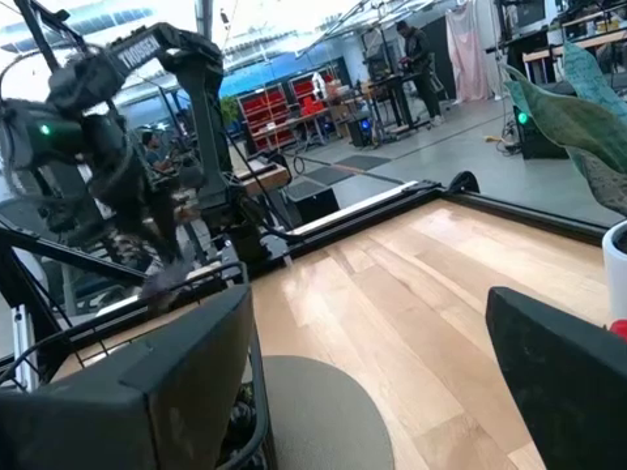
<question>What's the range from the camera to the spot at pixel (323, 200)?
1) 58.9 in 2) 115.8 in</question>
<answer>2</answer>
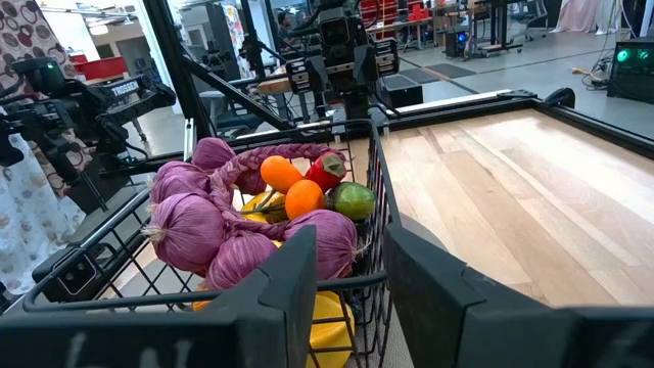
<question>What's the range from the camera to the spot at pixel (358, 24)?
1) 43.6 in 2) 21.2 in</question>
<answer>2</answer>
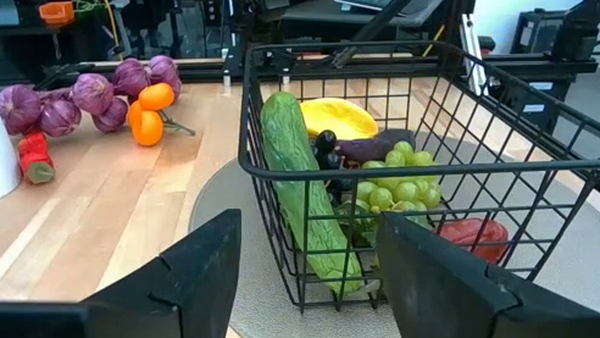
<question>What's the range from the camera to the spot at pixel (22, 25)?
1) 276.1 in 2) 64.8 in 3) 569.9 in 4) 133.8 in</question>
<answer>2</answer>
